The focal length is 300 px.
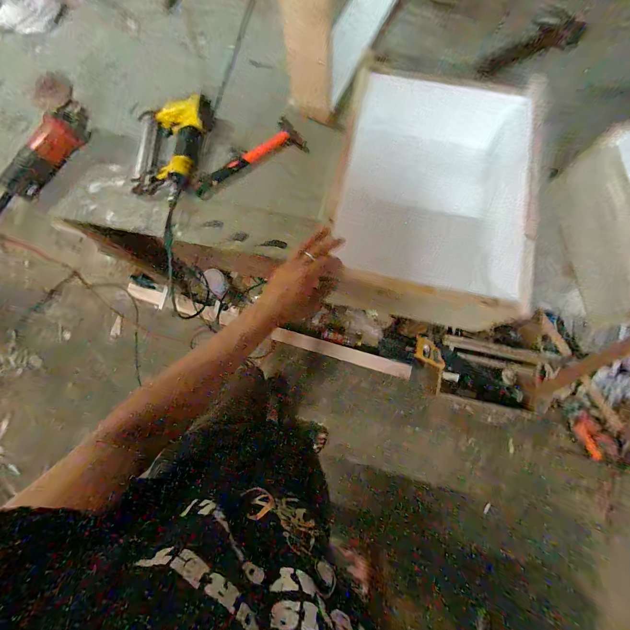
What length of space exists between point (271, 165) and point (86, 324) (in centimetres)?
131.2

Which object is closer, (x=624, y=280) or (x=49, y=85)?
(x=624, y=280)

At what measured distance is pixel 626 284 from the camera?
51.7 centimetres

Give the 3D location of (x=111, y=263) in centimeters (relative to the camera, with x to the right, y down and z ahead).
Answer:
(-99.4, -24.9, 144.4)

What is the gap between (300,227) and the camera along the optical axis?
0.63 metres

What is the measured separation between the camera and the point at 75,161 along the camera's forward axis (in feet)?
2.31

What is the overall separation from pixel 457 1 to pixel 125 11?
0.83m

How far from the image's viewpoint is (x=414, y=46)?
0.79m

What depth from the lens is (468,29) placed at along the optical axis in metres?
0.73

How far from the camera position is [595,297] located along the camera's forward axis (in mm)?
568

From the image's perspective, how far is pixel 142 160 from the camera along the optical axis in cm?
66.6

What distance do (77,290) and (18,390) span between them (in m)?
0.51

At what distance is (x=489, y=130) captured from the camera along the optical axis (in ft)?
2.08

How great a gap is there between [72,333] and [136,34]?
126.3cm

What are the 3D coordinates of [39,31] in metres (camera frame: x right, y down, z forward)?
(-0.745, -0.764, 0.798)

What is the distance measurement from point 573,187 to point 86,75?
1154mm

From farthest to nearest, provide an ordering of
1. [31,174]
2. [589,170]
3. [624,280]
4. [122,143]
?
[122,143] → [31,174] → [589,170] → [624,280]

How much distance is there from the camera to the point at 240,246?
0.66 meters

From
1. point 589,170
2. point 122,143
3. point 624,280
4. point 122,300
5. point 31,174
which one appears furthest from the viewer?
point 122,300

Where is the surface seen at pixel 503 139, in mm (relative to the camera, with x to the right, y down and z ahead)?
(400, -374, 629)

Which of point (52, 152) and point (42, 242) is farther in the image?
point (42, 242)

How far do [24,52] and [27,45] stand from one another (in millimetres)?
21

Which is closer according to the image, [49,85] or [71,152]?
[49,85]
